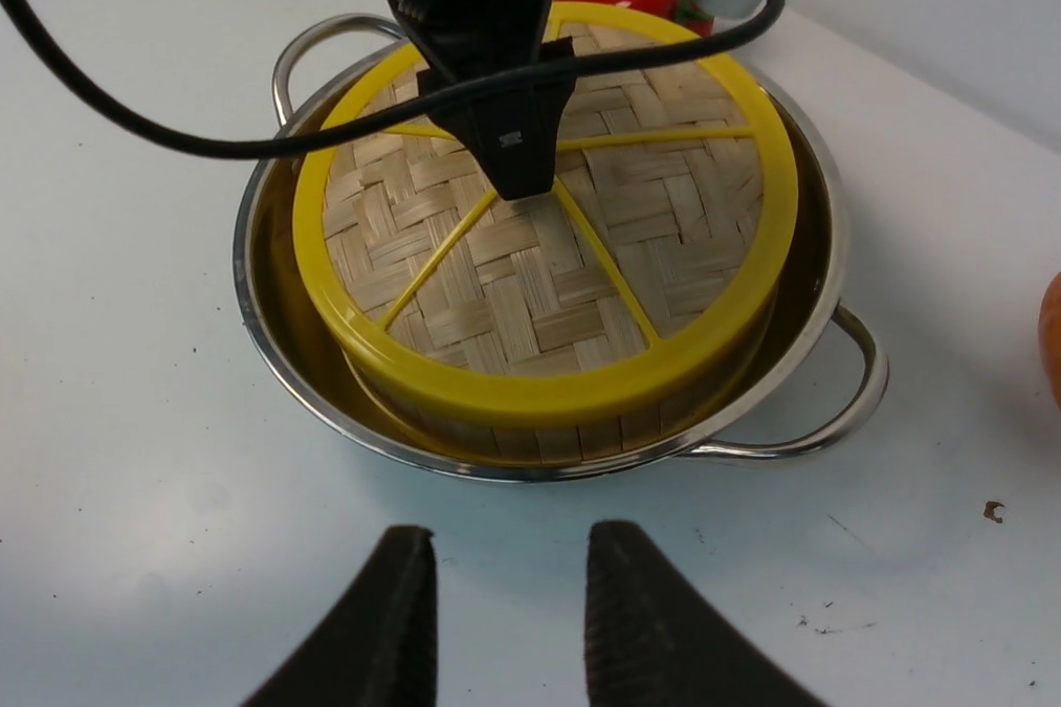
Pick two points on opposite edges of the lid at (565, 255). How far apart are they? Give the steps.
Physical size ~ 20.8 cm
Opposite edges: (323, 317), (795, 197)
Size in the image = sqrt((795 - 323)**2 + (317 - 197)**2) = 487 px
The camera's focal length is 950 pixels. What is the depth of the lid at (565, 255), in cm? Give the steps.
Depth = focal length * physical size / size in the image = 950 * 20.8 / 487 = 40.6 cm
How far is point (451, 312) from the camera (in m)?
0.402
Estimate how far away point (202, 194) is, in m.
0.580
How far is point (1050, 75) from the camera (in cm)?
51.4
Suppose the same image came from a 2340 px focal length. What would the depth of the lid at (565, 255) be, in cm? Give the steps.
Depth = focal length * physical size / size in the image = 2340 * 20.8 / 487 = 99.9 cm
